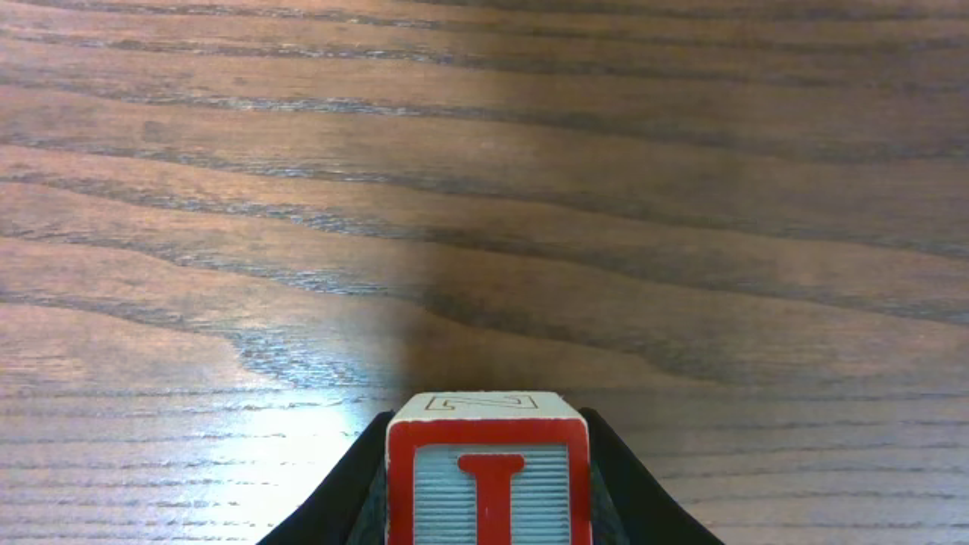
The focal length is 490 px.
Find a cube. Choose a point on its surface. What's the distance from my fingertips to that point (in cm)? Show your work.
Where the fingertips would meet: pixel (478, 450), depth: about 9.5 cm
Cube: pixel (489, 477), depth: about 7.1 cm
Ahead = object depth - fingertip depth = 7.1 - 9.5 = -2.4 cm
Right of the fingertips: about 0.2 cm
Down from the fingertips: about -0.5 cm
Straight-line distance = sqrt(ahead^2 + right^2 + down^2) = sqrt((-2.4)^2 + 0.2^2 + (-0.5)^2) = 2.5 cm
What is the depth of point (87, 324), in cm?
11.0
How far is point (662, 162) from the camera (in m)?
0.111
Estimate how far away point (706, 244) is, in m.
0.111
